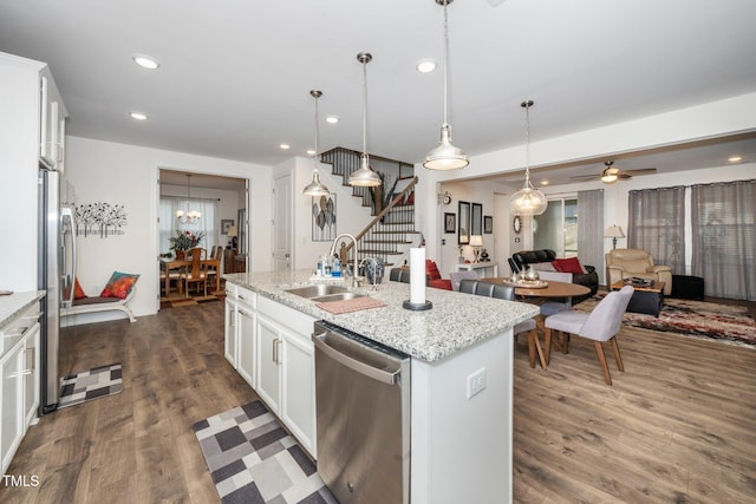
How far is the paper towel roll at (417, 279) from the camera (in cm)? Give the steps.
Edges: (418, 247), (417, 305)
Physical span ≈ 30.0 cm
Apparent span = √((418 − 417)² + (305 − 247)²) = 58 px
Focal length ≈ 320 px
Depth = focal length × physical span / apparent span = 320 × 30.0 / 58 = 165.5 cm
